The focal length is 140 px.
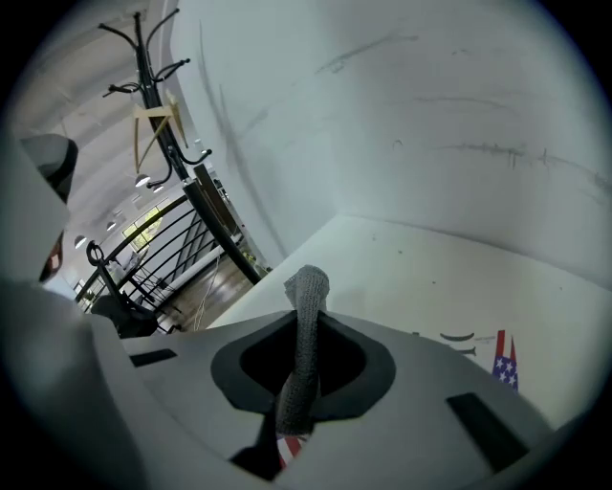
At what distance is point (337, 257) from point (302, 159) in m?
0.230

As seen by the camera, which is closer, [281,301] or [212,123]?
[281,301]

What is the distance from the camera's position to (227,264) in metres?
2.007

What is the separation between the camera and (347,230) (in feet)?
0.872

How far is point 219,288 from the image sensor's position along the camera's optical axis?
1677 mm

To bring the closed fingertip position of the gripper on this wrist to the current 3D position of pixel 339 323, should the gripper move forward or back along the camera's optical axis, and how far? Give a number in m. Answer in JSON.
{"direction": "back", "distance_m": 0.027}

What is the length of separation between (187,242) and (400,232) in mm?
3124

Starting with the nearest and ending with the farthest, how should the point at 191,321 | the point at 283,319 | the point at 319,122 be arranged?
the point at 283,319
the point at 319,122
the point at 191,321

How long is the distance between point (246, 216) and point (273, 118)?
26.07 inches

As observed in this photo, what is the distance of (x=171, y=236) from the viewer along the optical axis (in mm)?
2069

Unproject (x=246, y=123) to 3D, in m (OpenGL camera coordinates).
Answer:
(-0.179, 0.351, -0.341)

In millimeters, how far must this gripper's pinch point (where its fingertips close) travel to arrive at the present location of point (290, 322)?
20

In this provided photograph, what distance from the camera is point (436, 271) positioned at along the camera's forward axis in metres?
0.141

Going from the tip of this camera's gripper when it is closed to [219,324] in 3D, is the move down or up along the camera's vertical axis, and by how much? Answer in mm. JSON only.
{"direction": "down", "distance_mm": 68}

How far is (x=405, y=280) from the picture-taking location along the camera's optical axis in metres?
0.151

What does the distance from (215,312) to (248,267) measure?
132.1 centimetres

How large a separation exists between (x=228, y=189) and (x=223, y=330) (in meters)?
0.913

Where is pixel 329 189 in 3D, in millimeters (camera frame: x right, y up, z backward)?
(49, 114, -298)

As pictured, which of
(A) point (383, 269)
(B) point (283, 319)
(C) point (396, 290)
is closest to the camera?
(B) point (283, 319)

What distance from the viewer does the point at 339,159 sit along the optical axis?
238mm

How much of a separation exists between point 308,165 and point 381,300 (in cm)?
29.0

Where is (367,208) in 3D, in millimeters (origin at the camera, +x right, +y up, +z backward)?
(116, 65, -260)

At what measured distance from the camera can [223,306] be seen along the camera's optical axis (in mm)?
1433

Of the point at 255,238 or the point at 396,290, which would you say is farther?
the point at 255,238

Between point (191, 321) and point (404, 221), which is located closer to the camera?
point (404, 221)

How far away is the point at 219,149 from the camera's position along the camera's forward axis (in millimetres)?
563

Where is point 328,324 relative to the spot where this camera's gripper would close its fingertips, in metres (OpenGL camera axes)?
(0.020, 0.003, 0.026)
